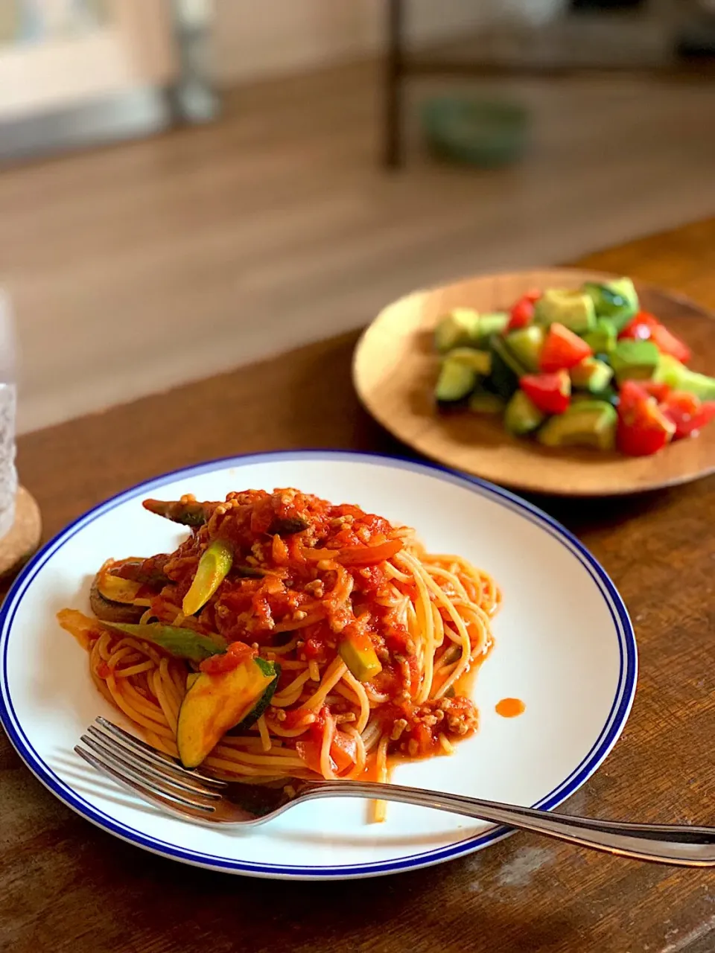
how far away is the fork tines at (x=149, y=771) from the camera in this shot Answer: about 0.589m
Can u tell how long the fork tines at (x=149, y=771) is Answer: about 0.055m
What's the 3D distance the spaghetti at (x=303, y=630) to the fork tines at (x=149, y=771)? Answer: about 0.085m
